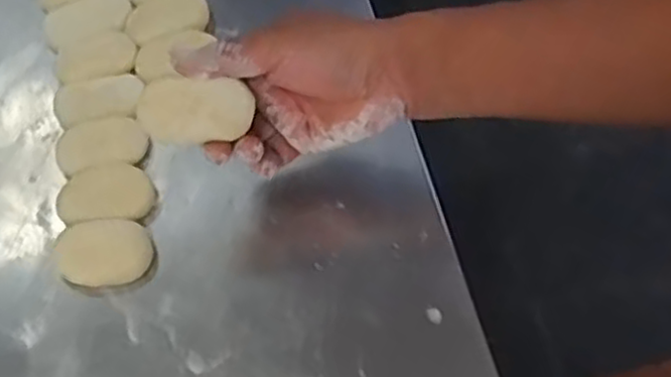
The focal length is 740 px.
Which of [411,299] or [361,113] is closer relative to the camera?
[361,113]

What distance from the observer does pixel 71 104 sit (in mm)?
564

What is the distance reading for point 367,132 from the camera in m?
0.455

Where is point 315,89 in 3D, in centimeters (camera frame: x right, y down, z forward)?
(-1.2, -5.9, 43.8)

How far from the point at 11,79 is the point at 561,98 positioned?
42.2 cm

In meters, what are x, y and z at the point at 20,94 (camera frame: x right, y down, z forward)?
(-0.251, -0.075, 0.579)

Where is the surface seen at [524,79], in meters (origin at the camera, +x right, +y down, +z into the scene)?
(0.111, -0.065, 0.440)

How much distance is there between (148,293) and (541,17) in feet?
1.009

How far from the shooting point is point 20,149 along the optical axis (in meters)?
0.555

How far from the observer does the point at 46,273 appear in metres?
0.506

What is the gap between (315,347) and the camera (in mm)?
484

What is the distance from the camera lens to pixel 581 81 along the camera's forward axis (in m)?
0.435

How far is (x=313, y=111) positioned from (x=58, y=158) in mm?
203

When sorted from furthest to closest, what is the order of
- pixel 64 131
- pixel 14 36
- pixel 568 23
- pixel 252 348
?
1. pixel 14 36
2. pixel 64 131
3. pixel 252 348
4. pixel 568 23

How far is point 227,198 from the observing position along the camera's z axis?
52.9 centimetres

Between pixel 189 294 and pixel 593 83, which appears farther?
pixel 189 294

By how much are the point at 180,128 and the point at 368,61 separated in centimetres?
11.8

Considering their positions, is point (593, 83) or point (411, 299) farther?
point (411, 299)

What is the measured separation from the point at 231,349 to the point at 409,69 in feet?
0.699

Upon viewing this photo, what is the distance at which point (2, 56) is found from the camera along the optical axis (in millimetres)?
599

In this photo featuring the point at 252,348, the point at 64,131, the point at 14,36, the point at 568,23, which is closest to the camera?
the point at 568,23

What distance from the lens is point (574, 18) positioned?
41.9 cm

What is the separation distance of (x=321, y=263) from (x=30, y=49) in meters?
0.306
